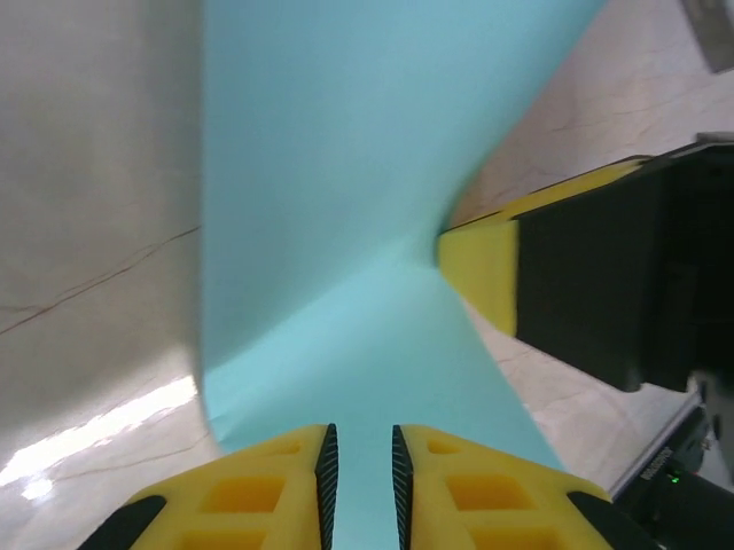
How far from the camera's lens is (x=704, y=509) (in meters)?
0.329

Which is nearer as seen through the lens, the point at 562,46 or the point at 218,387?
the point at 218,387

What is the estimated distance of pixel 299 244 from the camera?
12.4cm

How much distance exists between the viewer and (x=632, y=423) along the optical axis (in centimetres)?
31.7

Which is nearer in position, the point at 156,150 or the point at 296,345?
the point at 156,150

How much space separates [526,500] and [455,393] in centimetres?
12.2

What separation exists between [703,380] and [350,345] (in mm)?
96

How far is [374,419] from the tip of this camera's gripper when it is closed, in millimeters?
68

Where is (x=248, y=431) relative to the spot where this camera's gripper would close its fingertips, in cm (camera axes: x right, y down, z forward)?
(-3.3, 0.9, 3.5)

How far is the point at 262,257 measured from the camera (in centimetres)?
11.8

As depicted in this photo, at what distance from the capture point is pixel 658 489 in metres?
0.351

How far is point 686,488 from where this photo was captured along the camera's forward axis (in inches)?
13.59

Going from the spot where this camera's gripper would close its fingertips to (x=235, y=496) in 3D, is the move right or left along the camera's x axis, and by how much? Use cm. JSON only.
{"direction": "left", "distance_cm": 2.0}

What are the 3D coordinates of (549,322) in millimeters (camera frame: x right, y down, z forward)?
(52, 13, 124)

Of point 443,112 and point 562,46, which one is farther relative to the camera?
point 562,46

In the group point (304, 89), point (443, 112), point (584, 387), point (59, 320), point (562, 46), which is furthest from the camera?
point (584, 387)

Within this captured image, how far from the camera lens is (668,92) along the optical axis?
0.236 meters

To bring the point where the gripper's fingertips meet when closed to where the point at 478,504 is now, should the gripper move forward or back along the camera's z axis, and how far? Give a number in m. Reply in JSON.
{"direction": "back", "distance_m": 0.022}

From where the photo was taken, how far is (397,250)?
0.146 meters

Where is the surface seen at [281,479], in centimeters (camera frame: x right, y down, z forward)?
(-1.2, 3.1, 6.8)

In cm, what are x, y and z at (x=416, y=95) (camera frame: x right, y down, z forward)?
(1.7, -5.5, 13.6)

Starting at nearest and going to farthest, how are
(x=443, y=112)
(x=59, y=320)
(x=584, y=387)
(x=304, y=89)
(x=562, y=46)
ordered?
(x=59, y=320), (x=304, y=89), (x=443, y=112), (x=562, y=46), (x=584, y=387)

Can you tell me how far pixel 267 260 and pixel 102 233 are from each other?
0.039 m

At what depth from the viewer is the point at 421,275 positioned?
6.13 inches

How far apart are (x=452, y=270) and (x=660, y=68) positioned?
175mm

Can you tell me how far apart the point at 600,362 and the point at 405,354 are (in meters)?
0.063
